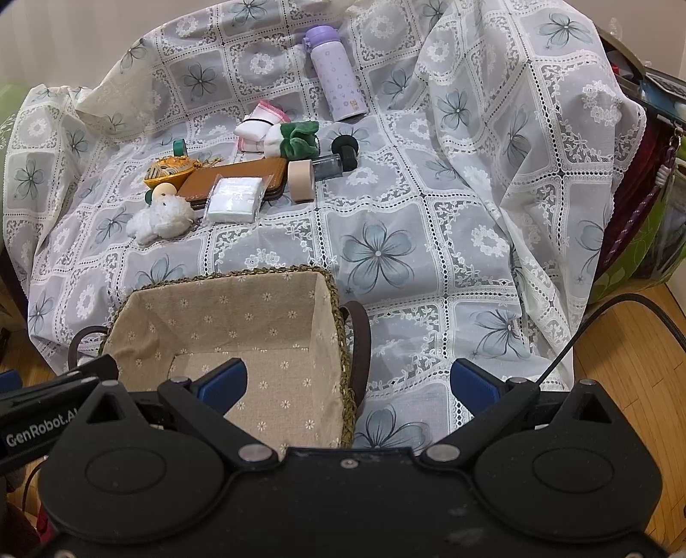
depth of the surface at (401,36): 0.438 m
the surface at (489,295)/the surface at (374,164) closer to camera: The surface at (489,295)
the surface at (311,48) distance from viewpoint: 0.445 m
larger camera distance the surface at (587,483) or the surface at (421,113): The surface at (421,113)
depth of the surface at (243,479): 0.048 m
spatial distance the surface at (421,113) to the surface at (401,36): 0.158 m
